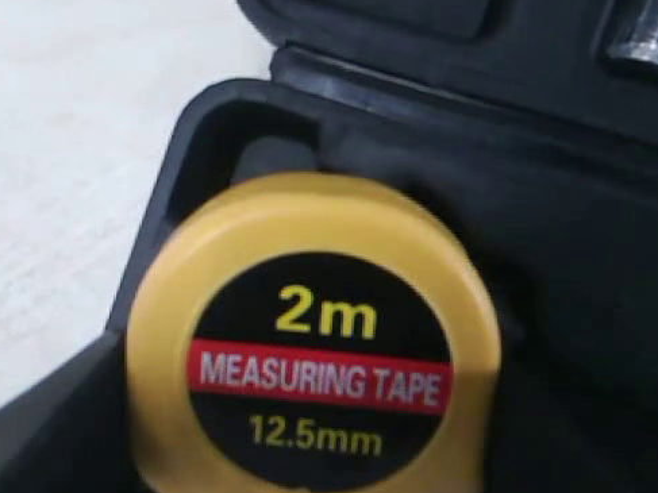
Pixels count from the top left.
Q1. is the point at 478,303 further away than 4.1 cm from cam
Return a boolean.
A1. true

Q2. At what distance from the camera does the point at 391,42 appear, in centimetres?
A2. 12 cm

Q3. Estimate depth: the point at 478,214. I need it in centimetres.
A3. 12 cm

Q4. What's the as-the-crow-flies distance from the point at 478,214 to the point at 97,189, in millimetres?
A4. 92 mm

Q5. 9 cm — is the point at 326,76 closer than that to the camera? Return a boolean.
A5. false

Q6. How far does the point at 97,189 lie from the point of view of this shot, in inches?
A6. 6 in

